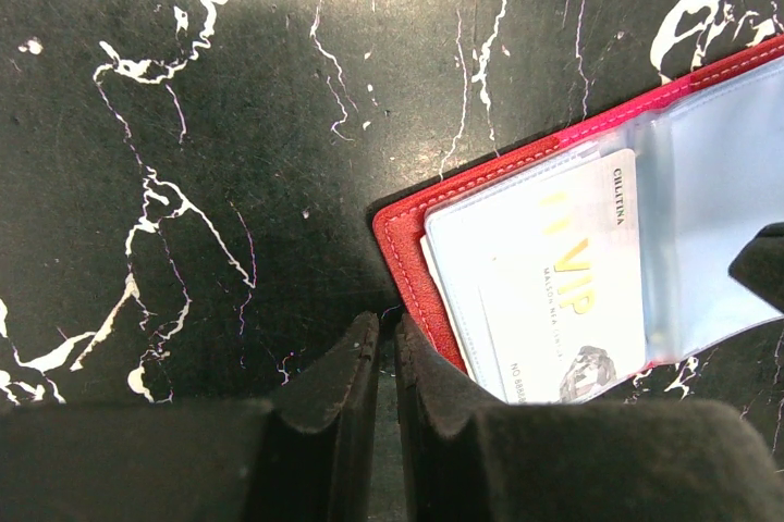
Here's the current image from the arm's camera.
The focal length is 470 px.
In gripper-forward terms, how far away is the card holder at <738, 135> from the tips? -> That'd be 39 millimetres.
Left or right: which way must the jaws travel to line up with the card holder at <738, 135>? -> Easy: right.
